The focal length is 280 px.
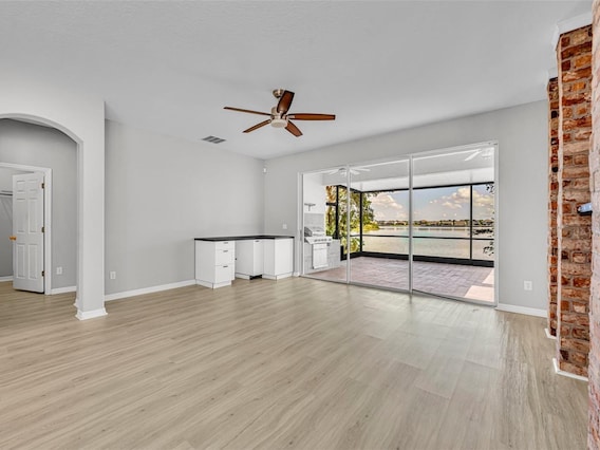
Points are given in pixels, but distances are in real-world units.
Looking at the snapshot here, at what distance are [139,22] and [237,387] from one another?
2903 millimetres

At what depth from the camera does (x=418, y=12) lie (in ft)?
7.25

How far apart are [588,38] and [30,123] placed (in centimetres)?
684

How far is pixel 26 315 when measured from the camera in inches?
136

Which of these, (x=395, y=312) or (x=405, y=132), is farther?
(x=405, y=132)

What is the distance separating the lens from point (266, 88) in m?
3.29

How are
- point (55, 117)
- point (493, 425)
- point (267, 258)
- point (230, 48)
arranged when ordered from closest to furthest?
point (493, 425) → point (230, 48) → point (55, 117) → point (267, 258)

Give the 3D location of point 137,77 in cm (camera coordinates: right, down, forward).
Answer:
(-179, -162, 305)

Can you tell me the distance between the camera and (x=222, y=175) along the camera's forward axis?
595cm

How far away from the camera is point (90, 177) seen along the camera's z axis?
11.3ft

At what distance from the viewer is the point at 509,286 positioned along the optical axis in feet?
13.0

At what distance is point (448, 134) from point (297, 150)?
9.42 feet

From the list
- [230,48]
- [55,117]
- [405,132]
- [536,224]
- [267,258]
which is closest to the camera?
[230,48]

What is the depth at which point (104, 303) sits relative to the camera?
3675 millimetres

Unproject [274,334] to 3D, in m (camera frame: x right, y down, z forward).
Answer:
(-0.28, 1.16, 3.00)

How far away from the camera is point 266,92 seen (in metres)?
3.40

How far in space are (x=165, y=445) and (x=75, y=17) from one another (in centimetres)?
305

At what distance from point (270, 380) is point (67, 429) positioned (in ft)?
4.04

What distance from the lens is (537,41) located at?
263 centimetres

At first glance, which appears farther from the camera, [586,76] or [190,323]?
[190,323]

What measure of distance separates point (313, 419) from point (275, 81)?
123 inches

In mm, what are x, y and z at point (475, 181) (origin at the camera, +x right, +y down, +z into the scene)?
(3705, -926, 6213)

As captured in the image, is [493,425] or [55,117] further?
[55,117]
